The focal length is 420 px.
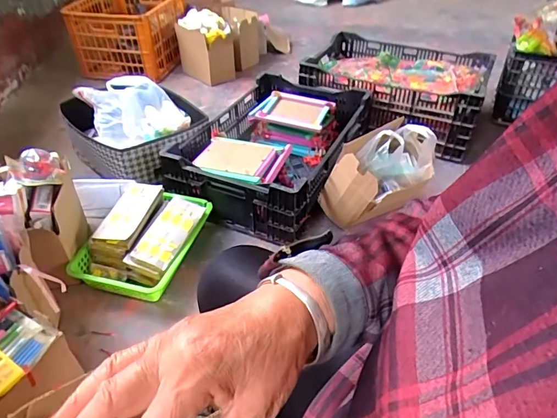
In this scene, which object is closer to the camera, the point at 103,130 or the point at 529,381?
the point at 529,381

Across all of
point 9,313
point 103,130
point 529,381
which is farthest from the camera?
point 103,130

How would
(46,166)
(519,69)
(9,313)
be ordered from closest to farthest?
(9,313), (46,166), (519,69)

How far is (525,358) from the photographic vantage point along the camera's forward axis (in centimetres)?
16.3

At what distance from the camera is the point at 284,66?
2.093 meters

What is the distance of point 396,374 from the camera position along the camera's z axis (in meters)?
0.223

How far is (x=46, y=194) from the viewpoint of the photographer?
3.012 feet

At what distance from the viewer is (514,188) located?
21.9 cm

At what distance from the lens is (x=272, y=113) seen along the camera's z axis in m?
1.378

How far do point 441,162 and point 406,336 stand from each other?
1.250 meters

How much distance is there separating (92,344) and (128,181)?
483 mm

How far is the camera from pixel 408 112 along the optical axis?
53.40 inches

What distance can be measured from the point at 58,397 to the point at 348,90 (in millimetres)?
1236

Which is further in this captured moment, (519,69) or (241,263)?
(519,69)

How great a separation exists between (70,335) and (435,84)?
134.1 cm

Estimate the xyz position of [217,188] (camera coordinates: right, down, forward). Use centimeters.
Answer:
(-15.8, -5.3, 108.1)

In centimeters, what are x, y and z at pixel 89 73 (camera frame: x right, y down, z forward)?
(-100.4, -72.1, 219.3)

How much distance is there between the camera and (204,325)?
23.1 cm

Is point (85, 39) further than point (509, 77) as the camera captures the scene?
Yes

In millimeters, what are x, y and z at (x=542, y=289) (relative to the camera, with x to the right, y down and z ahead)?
(107, 33, 171)

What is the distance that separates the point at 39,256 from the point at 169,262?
26.8cm

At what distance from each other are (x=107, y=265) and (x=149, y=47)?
140.2cm

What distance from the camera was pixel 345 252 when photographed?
29.6 centimetres
